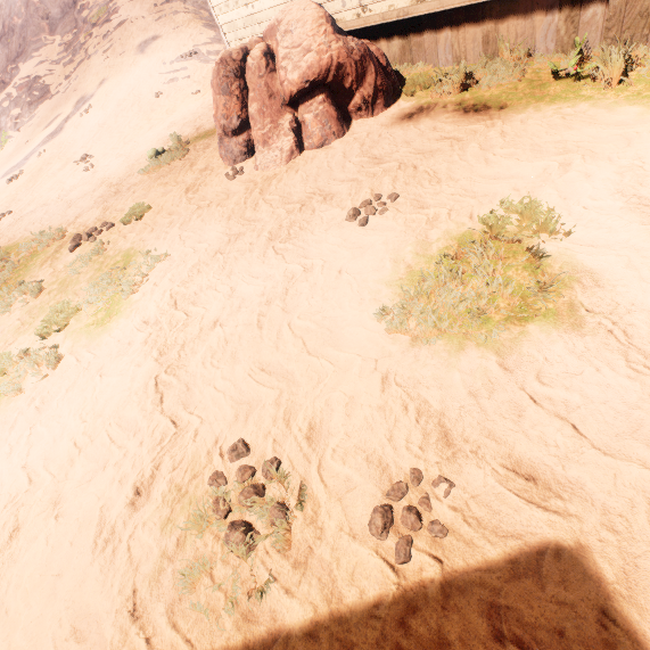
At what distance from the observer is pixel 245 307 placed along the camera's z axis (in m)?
3.77

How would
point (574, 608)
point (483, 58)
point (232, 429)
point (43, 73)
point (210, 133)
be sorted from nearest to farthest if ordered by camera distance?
point (574, 608)
point (232, 429)
point (483, 58)
point (210, 133)
point (43, 73)

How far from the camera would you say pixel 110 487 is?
2857 mm

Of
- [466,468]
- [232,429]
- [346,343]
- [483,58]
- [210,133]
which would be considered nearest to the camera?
[466,468]

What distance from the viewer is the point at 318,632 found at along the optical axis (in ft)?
6.22

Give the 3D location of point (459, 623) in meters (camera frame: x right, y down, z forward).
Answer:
(0.61, 1.36, 1.74)

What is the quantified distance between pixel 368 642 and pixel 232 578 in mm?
820

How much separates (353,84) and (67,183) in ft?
29.9

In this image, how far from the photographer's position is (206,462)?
2720 mm

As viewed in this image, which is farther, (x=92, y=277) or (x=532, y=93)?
(x=92, y=277)

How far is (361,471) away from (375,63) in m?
6.36

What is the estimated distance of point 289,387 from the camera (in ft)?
9.67

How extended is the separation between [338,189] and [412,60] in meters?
4.24

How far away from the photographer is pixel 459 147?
4.56m

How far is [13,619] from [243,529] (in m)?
1.70

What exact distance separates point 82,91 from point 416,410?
21710 millimetres

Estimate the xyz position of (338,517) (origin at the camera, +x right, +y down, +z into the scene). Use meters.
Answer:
(0.08, 1.12, 2.19)

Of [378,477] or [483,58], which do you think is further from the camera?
[483,58]

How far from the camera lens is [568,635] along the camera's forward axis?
162cm

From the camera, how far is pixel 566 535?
181 cm

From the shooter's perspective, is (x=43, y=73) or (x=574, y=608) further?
(x=43, y=73)

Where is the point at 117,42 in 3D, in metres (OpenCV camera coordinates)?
(-10.26, -13.97, 17.20)

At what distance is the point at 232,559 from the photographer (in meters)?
2.22
